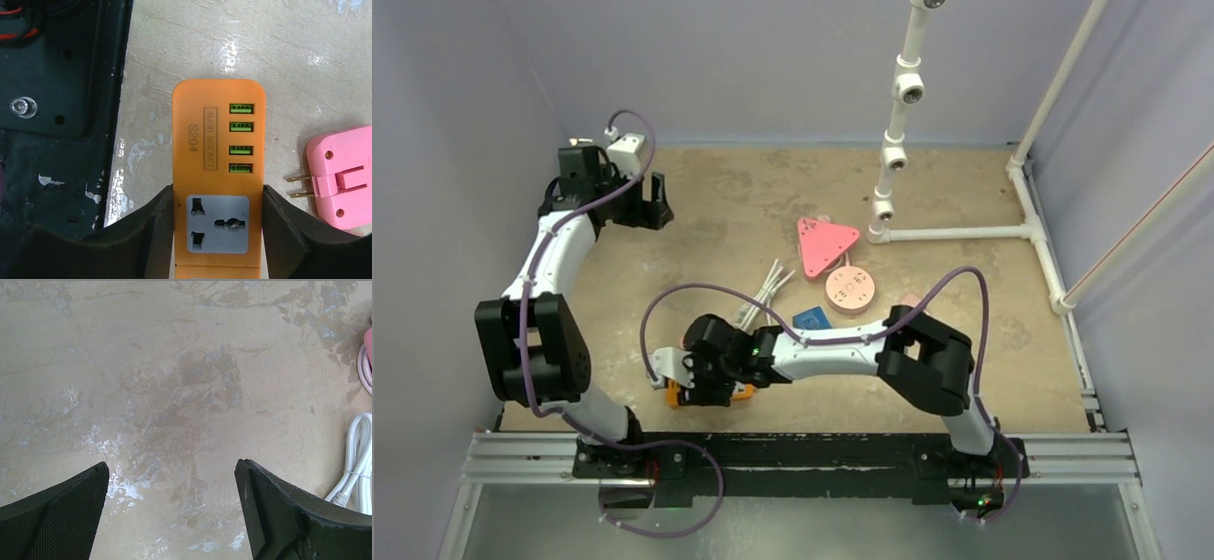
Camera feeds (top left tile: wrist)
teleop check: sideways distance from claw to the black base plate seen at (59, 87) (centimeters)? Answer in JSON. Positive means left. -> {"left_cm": 9.8}
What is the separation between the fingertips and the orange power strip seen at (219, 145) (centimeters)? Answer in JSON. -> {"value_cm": 3.6}
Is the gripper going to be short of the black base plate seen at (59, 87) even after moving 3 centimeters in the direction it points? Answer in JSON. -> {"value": true}
